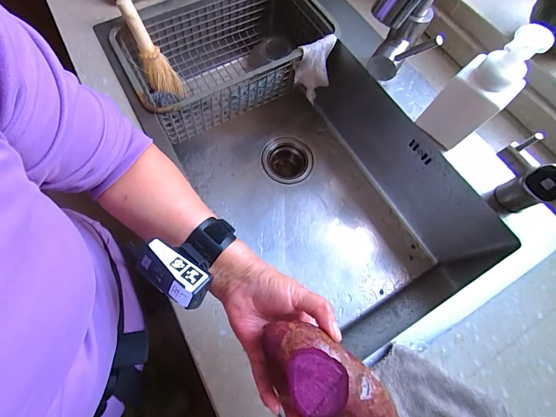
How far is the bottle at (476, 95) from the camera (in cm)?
42.1
